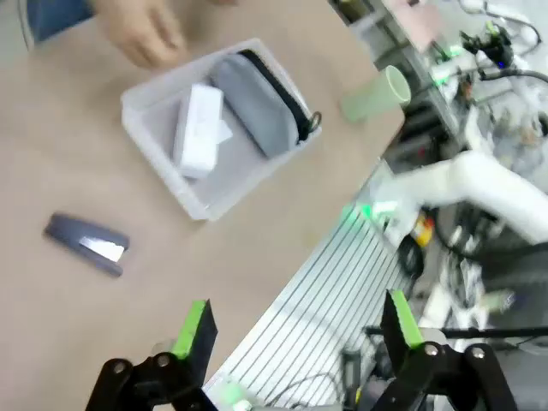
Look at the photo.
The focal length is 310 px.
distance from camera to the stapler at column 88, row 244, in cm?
35 centimeters
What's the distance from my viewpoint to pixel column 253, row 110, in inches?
20 inches
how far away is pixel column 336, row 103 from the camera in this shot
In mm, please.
719 millimeters
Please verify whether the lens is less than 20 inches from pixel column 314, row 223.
no
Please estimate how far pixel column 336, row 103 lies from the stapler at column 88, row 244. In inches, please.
24 inches
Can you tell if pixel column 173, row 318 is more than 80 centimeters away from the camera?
no
